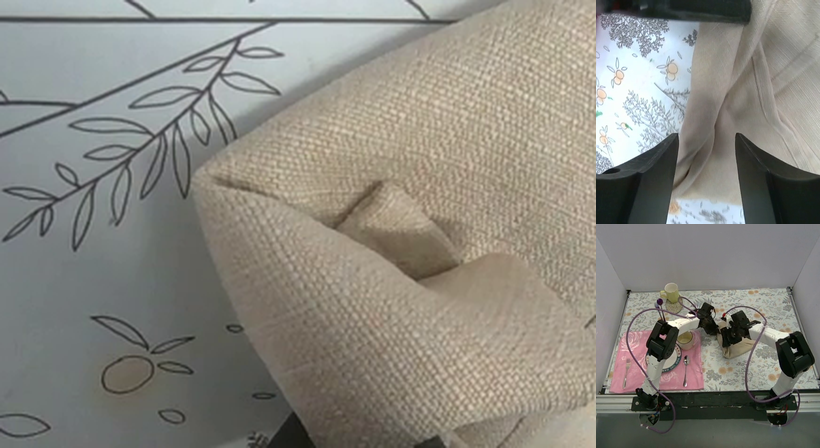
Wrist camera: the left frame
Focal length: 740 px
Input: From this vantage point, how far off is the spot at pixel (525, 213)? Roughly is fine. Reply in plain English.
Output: The spot at pixel (525, 213) appears at a camera distance of 14 cm.
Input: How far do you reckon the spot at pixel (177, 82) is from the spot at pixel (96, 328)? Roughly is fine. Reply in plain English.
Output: As the crow flies, the spot at pixel (177, 82) to the spot at pixel (96, 328) is 4 cm.
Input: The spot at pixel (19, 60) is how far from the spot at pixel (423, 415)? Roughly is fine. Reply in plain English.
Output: The spot at pixel (423, 415) and the spot at pixel (19, 60) sit about 7 cm from each other.
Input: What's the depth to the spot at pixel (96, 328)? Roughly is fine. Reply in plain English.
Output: The camera is separated from the spot at pixel (96, 328) by 11 cm.
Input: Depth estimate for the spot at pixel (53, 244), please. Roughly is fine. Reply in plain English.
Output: The distance from the camera to the spot at pixel (53, 244) is 10 cm.
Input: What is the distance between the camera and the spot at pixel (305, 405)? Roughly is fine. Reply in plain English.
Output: The distance between the lens and the spot at pixel (305, 405) is 11 cm.
